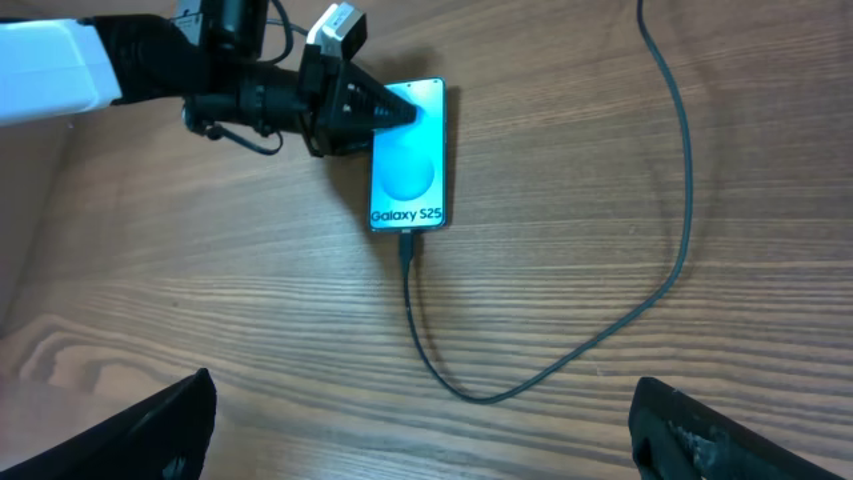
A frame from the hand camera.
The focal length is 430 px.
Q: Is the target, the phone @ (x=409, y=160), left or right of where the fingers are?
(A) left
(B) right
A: A
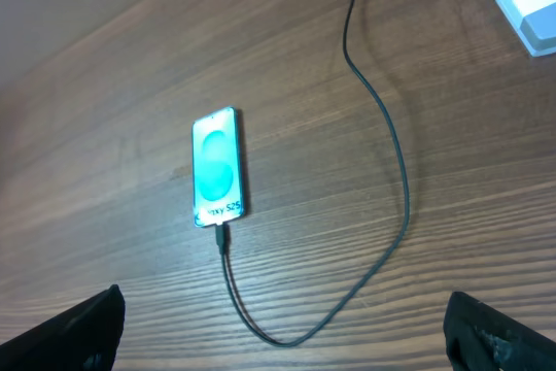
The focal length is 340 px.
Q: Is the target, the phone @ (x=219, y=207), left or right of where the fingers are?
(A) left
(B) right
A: A
